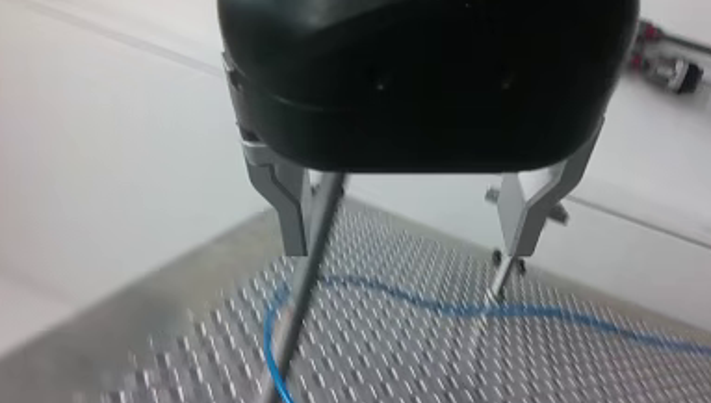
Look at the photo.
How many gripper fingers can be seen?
Two gripper fingers can be seen.
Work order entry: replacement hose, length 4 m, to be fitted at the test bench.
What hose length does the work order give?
The work order gives a hose length of 4 m.
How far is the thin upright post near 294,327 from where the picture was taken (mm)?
About 251 mm.
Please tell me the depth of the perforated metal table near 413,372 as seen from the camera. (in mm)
About 380 mm.
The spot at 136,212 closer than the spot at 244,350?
Nope.
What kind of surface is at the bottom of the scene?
A grey metal surface with rows of holes
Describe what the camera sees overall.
A dark gripper body with two grey fingers hangs over a metal surface patterned with holes. Thin metal rods stand on the surface, and a blue cable runs across it. Pale panels surround the area, with some dark and red fittings at the upper right.
